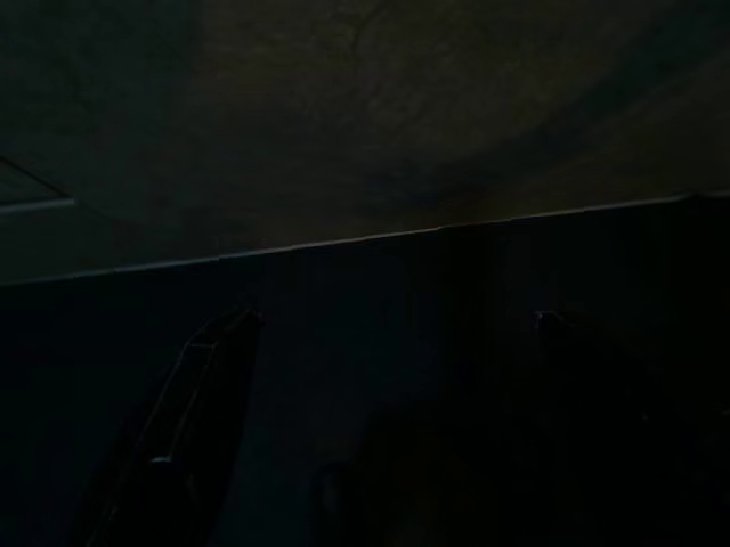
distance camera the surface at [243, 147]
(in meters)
Around 0.343 meters

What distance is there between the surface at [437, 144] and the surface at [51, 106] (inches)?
Around 10.4 inches

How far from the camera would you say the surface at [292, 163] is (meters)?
Around 0.384 meters

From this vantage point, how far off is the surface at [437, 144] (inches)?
Around 15.0 inches

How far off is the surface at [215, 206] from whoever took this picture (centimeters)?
Around 46.2 centimeters

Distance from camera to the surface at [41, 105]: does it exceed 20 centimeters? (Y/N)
Y

